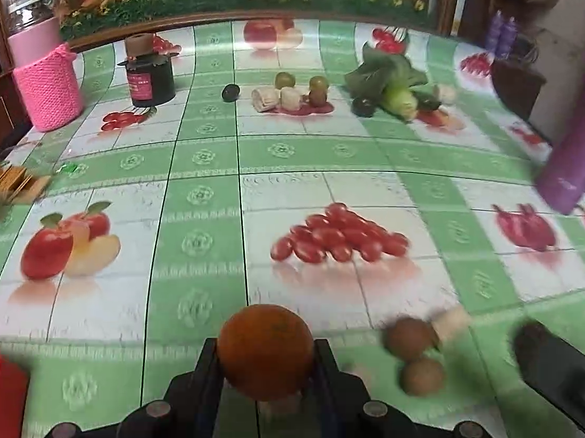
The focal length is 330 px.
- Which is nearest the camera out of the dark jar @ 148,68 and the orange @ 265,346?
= orange
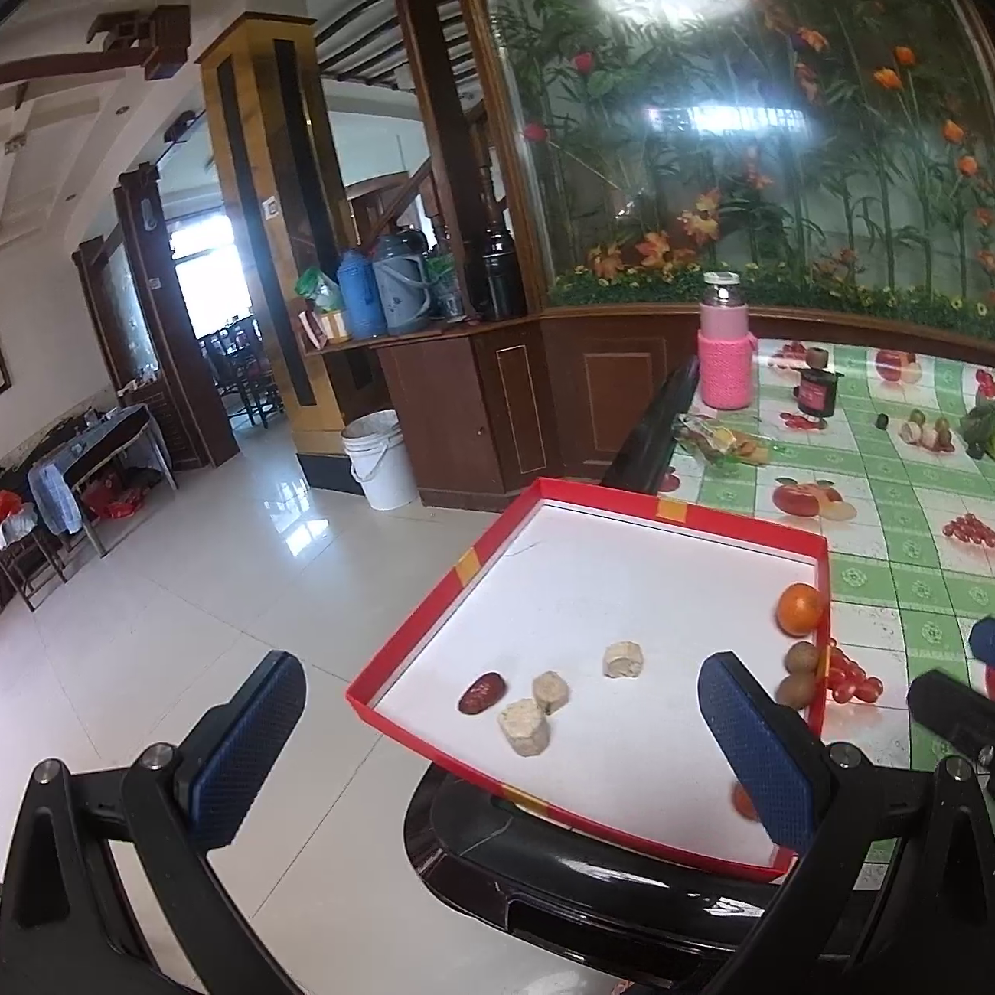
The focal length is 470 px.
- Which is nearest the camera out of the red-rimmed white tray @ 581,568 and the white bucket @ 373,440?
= red-rimmed white tray
